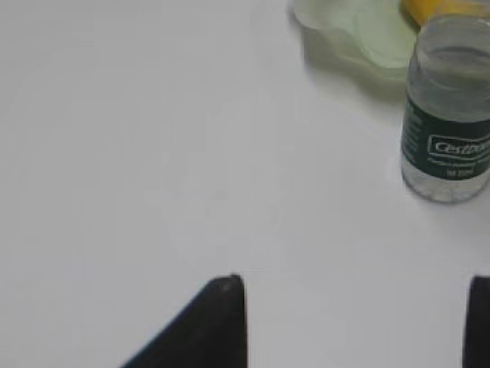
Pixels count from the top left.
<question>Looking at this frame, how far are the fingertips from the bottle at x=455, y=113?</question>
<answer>27.9 cm</answer>
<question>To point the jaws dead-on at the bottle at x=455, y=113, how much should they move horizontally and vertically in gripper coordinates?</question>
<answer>6.3 cm right, 5.1 cm down</answer>
